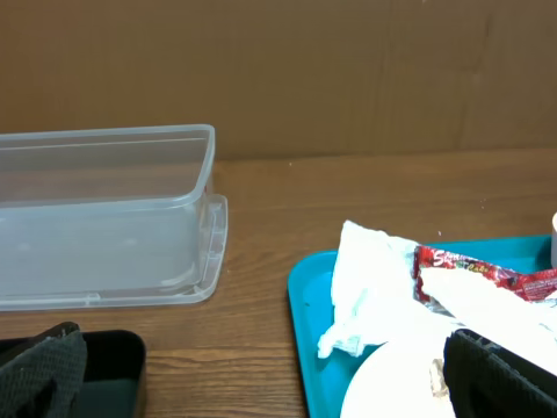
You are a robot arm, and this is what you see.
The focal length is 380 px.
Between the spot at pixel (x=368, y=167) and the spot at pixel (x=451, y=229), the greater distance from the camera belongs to the spot at pixel (x=368, y=167).
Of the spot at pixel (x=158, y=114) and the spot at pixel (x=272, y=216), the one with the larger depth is the spot at pixel (x=158, y=114).
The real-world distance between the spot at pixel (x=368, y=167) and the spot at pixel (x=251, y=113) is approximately 198 mm.
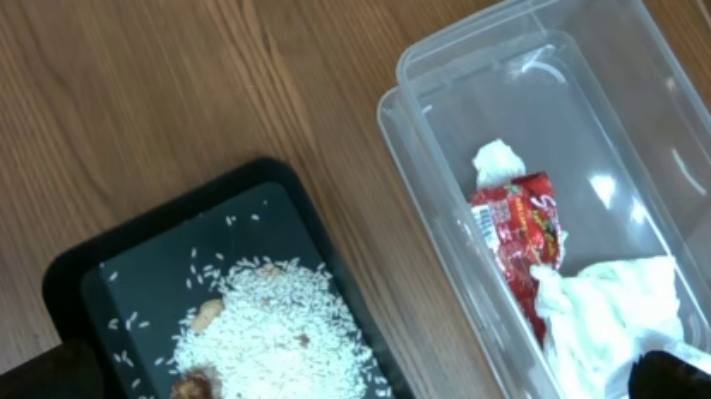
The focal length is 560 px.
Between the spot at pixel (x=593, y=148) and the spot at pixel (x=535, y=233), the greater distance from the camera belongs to the spot at pixel (x=593, y=148).
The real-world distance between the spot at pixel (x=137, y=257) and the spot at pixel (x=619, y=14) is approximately 400 mm.
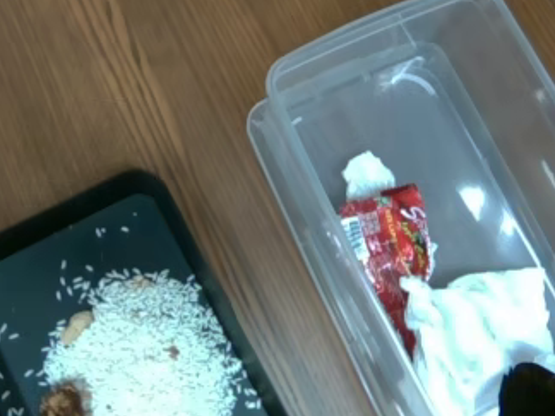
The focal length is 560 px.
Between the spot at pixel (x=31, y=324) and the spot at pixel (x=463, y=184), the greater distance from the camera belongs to the spot at pixel (x=463, y=184).
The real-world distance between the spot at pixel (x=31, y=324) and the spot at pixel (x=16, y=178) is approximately 110 mm.
